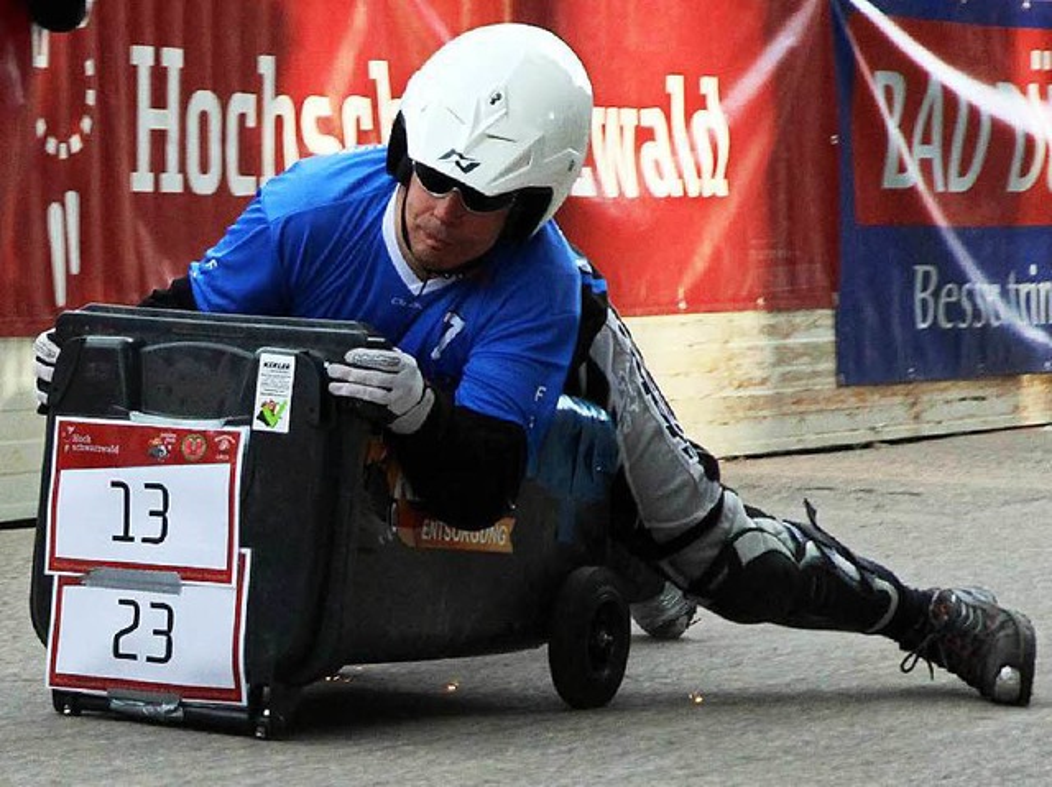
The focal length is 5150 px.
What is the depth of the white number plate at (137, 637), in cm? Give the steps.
Opposite edges: (49, 629), (245, 629)
True size ≈ 36.0 cm
Apparent size = 245 - 49 = 196 px
Distance = focal length × true size / apparent size = 5150 × 36.0 / 196 = 945.9 cm
